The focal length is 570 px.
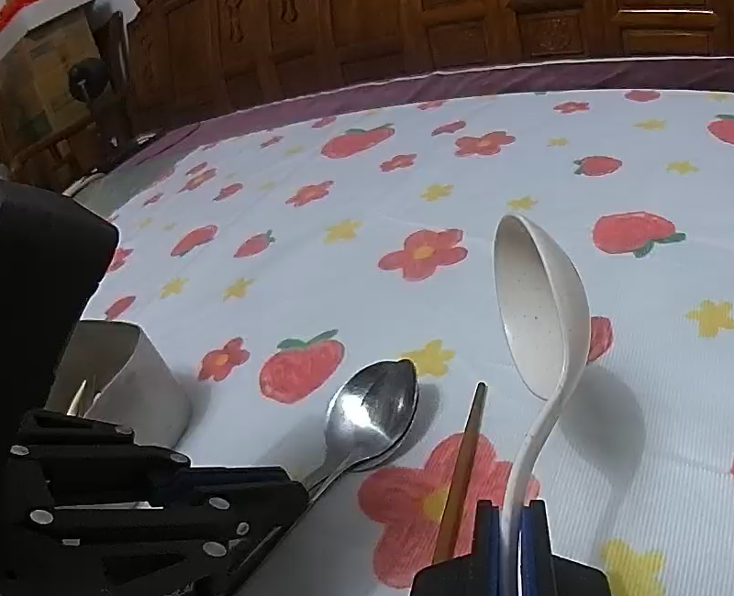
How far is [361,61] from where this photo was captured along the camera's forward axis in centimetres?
136.8

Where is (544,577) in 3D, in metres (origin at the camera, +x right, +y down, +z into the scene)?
(0.029, 0.048, 0.085)

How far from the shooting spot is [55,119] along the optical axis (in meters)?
1.728

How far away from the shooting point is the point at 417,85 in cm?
116.5

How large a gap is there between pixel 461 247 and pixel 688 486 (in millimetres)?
207

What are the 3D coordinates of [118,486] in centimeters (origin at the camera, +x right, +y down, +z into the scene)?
(-9.3, 6.3, 18.4)

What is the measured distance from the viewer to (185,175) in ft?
2.445

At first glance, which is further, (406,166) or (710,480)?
(406,166)

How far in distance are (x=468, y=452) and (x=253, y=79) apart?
160.1 centimetres

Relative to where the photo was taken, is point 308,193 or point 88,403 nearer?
point 88,403

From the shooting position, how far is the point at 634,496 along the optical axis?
17.1 centimetres

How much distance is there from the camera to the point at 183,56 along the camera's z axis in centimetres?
172.6

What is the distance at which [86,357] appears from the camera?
34.1 cm

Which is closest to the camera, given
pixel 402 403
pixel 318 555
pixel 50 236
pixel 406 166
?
pixel 50 236

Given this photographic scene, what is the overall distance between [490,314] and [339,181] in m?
0.263

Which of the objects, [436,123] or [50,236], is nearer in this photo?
[50,236]

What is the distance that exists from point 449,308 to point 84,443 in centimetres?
19.0

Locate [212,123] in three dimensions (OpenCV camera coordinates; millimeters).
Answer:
(-487, -530, 1623)

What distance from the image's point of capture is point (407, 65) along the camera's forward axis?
129.8 cm

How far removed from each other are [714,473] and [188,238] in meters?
0.483

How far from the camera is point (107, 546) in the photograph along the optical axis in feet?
0.430

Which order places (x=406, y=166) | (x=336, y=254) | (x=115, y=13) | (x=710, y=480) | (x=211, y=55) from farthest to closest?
(x=115, y=13) → (x=211, y=55) → (x=406, y=166) → (x=336, y=254) → (x=710, y=480)

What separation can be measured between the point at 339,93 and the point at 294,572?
128.8cm
